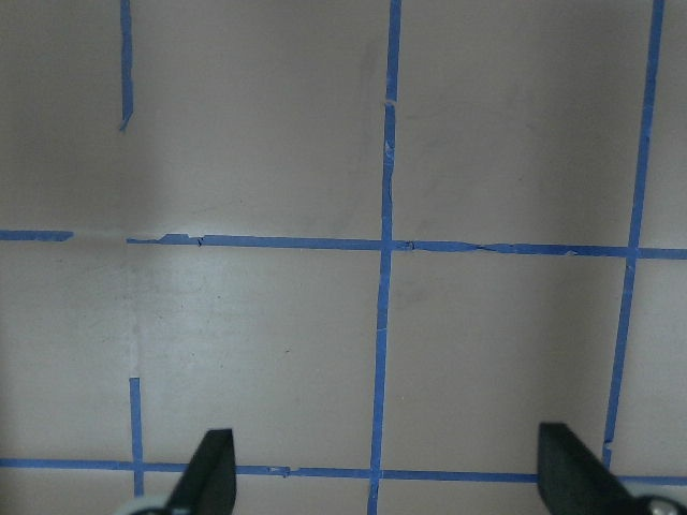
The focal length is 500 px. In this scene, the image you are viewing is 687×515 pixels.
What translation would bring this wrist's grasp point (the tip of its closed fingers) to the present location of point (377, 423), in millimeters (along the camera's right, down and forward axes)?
(17, 113, 348)

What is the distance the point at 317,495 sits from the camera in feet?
1.71

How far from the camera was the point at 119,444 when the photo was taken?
511 mm

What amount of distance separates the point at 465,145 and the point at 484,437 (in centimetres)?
29.5

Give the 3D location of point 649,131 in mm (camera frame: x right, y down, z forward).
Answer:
(281, -115, 463)

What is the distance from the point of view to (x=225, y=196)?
1.551ft

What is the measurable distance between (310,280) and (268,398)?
0.13 meters

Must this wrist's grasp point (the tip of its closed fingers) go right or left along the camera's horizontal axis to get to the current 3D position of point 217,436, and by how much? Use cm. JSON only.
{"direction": "left", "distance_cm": 4.8}

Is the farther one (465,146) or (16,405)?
(16,405)

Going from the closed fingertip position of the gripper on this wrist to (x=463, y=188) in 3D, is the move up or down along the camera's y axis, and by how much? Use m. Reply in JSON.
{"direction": "up", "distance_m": 0.123}

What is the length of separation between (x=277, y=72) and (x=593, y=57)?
289 mm

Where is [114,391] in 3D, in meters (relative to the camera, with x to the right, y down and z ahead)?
(-0.239, 0.139, 0.502)

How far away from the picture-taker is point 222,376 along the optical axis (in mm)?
500

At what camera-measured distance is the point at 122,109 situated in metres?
0.46

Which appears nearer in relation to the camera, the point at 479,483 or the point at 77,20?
the point at 77,20

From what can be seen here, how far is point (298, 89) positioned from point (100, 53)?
184 mm

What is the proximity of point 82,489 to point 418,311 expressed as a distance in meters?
0.40

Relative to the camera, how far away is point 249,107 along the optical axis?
46.0cm

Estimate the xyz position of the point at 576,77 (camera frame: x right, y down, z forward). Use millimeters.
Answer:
(209, -163, 456)

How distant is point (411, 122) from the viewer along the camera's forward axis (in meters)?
0.46

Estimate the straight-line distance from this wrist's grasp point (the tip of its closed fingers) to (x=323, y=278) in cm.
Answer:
32.9

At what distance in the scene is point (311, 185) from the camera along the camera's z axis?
47.1 cm

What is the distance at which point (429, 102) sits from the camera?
459 mm

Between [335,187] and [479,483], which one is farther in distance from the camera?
[479,483]

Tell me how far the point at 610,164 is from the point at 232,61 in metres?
0.36
